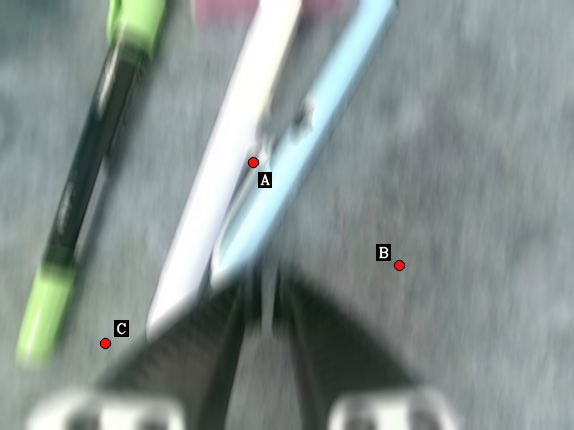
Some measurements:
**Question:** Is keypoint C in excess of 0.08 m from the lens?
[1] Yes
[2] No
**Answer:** 1

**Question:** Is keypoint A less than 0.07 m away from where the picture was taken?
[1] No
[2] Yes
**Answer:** 1

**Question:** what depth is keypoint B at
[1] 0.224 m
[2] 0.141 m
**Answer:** 2

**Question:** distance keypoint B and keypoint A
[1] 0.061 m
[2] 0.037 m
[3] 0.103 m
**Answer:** 1

